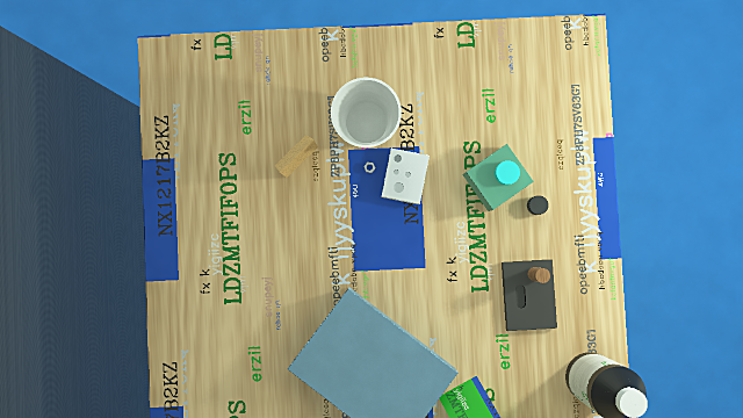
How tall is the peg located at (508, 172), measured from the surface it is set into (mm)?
12 mm
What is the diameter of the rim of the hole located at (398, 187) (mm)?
14 mm
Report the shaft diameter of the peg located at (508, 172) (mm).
30 mm
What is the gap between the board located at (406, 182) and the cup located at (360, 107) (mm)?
15 mm
